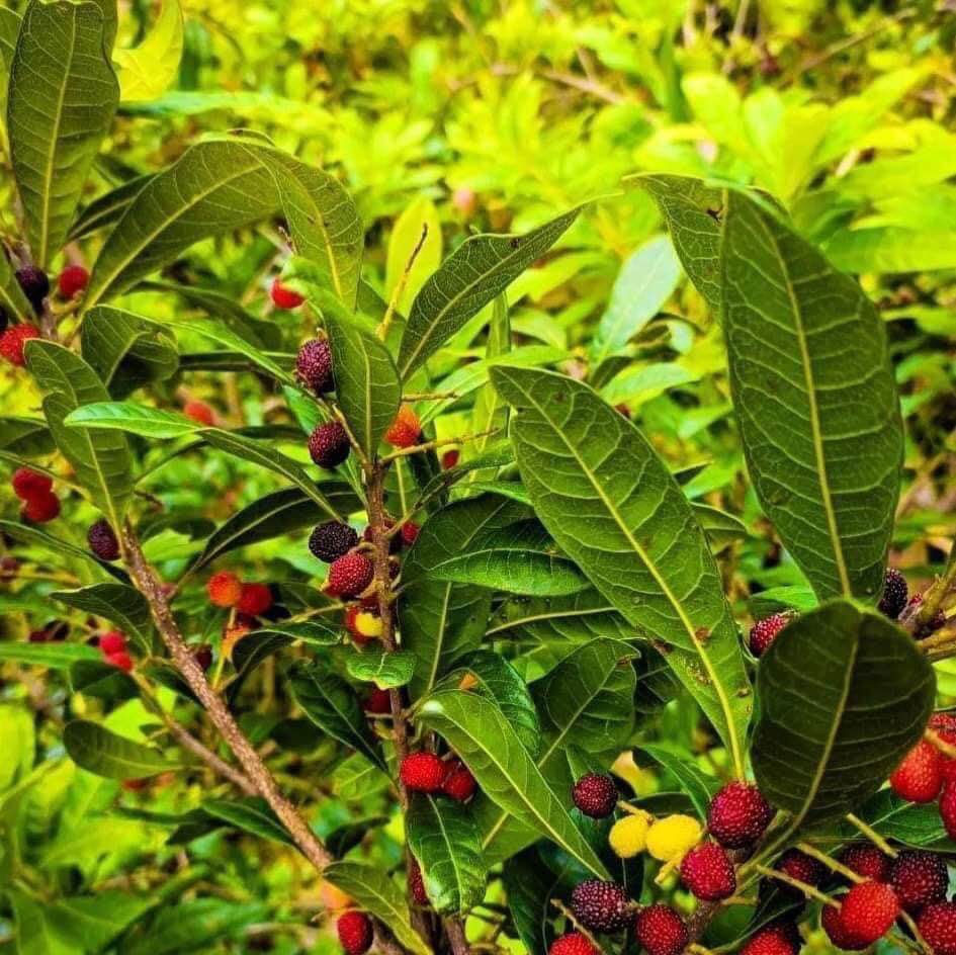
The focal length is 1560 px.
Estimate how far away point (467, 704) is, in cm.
34.1
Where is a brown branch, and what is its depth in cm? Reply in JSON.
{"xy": [216, 704], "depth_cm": 42.4}
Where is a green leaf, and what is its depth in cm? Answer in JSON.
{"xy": [631, 534], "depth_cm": 31.3}
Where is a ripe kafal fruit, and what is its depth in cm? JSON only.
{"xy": [739, 815], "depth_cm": 30.7}
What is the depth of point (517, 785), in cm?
33.4
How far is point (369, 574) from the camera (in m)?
0.37
